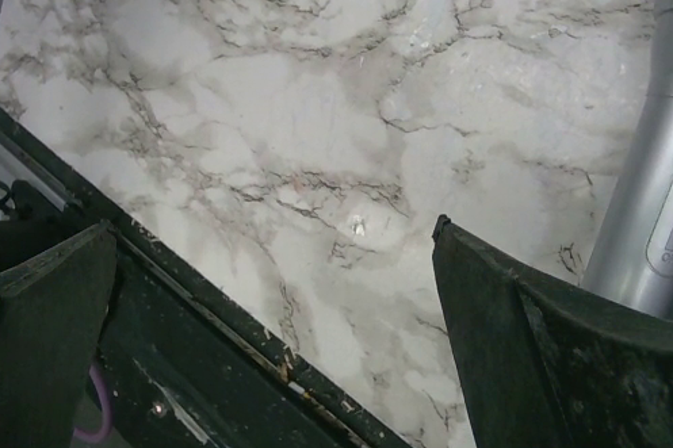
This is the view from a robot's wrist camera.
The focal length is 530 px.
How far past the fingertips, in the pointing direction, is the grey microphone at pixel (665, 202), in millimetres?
26 mm or so.

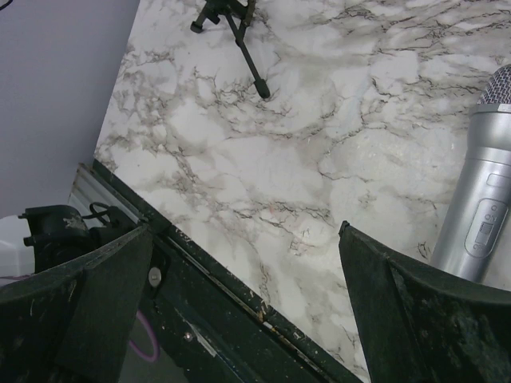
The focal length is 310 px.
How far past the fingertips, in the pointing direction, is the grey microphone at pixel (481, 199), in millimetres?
41 mm or so.

